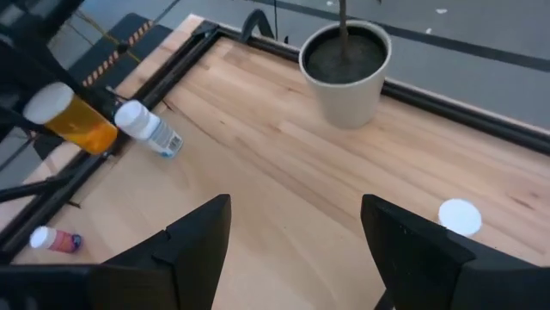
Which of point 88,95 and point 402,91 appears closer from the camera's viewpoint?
point 88,95

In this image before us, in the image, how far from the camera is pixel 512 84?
1.341 meters

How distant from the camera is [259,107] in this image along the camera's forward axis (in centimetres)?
59.3

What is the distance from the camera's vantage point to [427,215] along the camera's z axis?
1.321 feet

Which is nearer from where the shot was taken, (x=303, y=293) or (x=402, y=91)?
(x=303, y=293)

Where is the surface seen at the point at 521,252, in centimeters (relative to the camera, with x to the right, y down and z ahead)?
(31.7, 12.1, 35.2)

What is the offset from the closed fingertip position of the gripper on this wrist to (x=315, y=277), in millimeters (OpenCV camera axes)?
(32, 98, 160)

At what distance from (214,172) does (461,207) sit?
0.309 meters

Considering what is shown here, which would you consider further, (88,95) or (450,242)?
(88,95)

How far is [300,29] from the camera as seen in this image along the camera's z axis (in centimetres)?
201.0

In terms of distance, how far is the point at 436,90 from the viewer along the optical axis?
144.7 centimetres

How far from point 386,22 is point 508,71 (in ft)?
2.400

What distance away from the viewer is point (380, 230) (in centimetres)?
9.2

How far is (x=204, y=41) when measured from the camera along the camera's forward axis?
74.0 centimetres

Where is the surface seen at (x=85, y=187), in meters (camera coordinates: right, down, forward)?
(-0.428, 0.069, 0.637)

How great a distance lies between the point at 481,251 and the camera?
6.3cm

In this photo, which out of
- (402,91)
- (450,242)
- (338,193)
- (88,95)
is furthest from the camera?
(402,91)

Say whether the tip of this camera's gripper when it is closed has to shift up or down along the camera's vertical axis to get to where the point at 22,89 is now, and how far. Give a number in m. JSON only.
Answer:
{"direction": "up", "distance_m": 0.081}

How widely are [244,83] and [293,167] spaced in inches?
9.95

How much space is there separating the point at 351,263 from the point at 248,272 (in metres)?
0.105

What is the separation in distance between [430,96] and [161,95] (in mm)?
596

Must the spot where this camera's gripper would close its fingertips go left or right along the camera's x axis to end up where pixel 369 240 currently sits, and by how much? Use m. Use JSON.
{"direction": "right", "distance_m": 0.025}

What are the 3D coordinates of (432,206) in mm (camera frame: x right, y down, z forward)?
(236, 72, 406)

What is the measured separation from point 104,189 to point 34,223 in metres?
0.361

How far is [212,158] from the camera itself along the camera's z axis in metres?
0.376

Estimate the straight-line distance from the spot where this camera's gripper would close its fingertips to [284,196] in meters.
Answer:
0.210

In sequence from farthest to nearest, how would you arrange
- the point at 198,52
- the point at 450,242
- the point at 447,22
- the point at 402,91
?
the point at 447,22 → the point at 198,52 → the point at 402,91 → the point at 450,242
